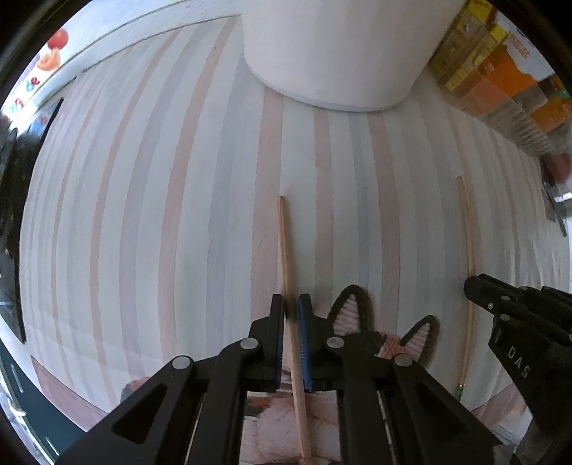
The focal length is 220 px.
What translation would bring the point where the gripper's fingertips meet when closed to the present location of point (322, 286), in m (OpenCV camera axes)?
(0.021, -0.004, 0.014)

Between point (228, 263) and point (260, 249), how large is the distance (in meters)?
0.02

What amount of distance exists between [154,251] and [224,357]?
4.43 inches

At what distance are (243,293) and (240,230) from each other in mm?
43

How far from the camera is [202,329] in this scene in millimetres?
137

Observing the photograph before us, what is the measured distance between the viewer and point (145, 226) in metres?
0.14

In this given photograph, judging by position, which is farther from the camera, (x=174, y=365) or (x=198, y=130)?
(x=198, y=130)

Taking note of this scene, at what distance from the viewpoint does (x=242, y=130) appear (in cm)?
15.2

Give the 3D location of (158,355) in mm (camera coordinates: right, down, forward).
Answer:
(-107, 91, 133)

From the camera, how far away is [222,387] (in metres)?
0.05

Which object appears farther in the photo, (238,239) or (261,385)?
(238,239)

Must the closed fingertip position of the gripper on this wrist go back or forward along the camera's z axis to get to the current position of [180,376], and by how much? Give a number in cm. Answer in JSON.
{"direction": "back", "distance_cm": 7.5}

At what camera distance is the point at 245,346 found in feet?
0.25

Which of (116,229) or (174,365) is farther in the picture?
(116,229)

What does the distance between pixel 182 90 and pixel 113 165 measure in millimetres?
98

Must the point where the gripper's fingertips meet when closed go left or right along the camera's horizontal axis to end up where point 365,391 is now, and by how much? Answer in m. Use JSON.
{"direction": "right", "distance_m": 0.022}

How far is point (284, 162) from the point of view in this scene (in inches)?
5.94

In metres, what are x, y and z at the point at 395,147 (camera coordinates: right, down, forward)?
(0.087, -0.078, 0.157)

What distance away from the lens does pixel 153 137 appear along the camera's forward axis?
150 mm

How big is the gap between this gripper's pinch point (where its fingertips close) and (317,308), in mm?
24

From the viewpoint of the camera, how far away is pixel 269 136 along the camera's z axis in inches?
6.00

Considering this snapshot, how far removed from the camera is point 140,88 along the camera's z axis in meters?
0.15

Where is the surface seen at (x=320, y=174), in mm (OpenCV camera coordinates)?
(20, -48, 151)

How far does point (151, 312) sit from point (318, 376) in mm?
138

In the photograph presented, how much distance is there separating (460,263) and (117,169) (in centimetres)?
32.1
